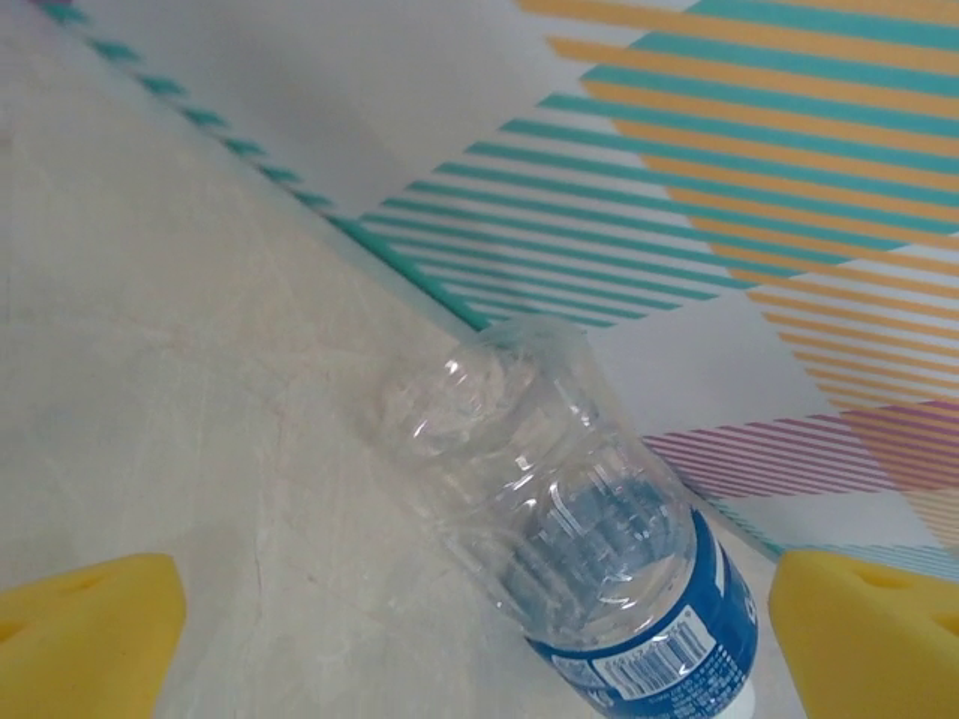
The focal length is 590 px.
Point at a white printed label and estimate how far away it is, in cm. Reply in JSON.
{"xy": [640, 673], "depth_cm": 15.8}
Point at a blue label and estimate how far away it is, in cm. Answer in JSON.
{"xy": [681, 670], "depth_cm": 15.7}
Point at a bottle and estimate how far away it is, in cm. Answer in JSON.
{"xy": [567, 520], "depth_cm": 18.0}
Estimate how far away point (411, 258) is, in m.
0.20
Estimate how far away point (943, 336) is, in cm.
17.8
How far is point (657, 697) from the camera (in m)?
0.16
